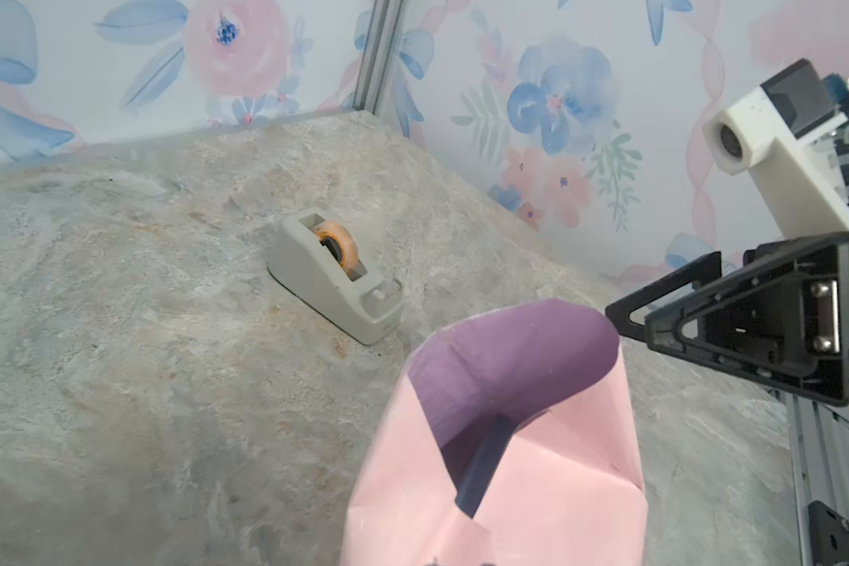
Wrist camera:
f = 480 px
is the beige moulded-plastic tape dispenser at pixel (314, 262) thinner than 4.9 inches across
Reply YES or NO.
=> YES
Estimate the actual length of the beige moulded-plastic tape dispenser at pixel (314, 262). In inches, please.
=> 4.8 inches
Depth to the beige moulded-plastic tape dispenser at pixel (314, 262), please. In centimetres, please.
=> 39.4 centimetres
